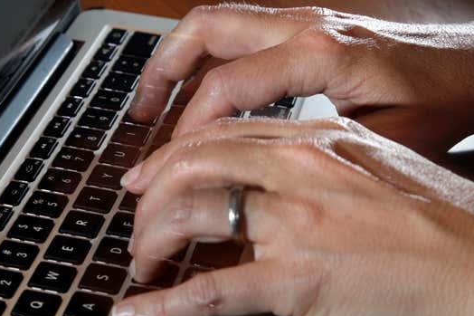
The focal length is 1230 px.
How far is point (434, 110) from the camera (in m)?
0.503
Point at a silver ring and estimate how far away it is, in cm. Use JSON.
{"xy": [236, 214], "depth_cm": 42.9}
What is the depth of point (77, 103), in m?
0.556
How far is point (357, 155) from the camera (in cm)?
44.5
